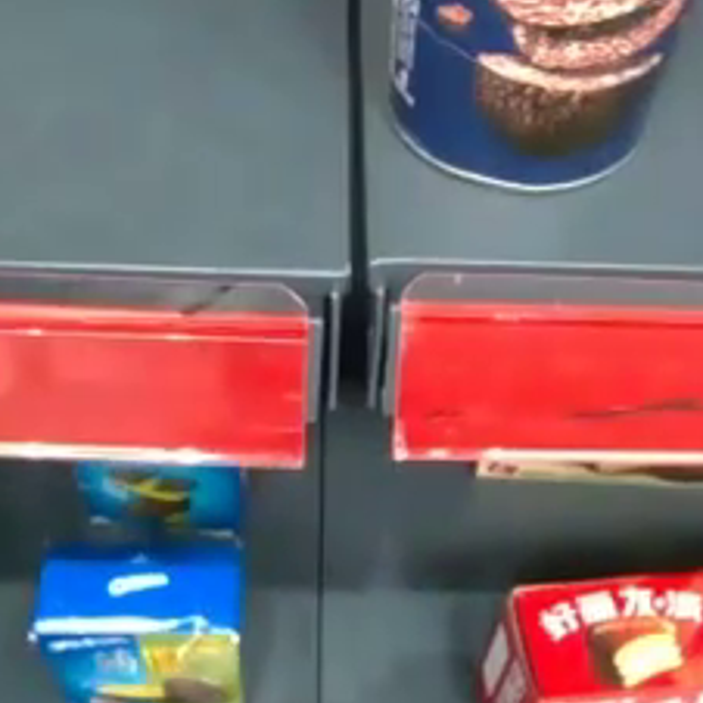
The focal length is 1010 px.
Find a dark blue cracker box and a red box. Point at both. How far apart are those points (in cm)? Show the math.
Dark blue cracker box: at (138, 617), depth ~ 47.6 cm
Red box: at (642, 664), depth ~ 49.2 cm
Difference across the image ~ 24.5 cm
Depth difference = 49.2 - 47.6 = 1.6 cm
Straight-line distance = sqrt(difference across the image**2 + depth difference**2) = sqrt(24.5**2 + 1.6**2) = 24.6 cm
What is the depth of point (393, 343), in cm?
24.5
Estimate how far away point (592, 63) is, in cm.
23.6
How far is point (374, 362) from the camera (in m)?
0.252
